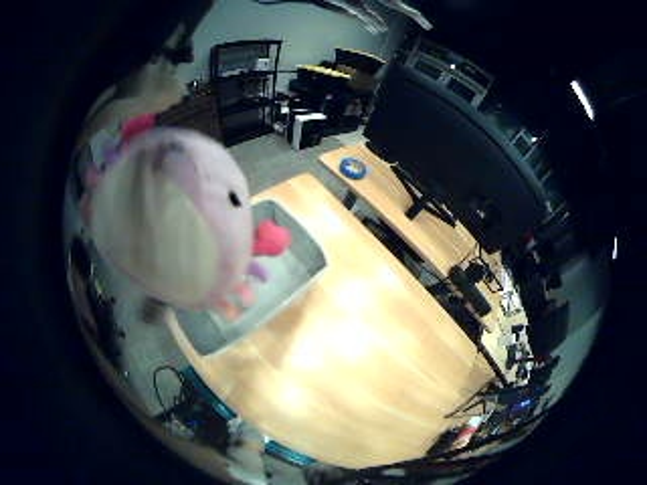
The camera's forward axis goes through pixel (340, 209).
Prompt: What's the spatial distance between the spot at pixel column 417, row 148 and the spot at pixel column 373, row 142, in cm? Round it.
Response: 21 cm

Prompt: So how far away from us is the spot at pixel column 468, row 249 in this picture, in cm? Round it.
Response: Its depth is about 60 cm.

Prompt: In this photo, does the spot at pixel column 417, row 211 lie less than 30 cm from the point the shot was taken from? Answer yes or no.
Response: no

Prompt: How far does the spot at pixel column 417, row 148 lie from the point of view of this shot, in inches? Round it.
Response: Its depth is about 20 in.

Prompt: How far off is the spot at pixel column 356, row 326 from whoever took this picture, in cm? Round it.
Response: It's 39 cm away.

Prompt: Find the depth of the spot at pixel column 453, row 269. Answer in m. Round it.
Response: The spot at pixel column 453, row 269 sits about 0.48 m away.

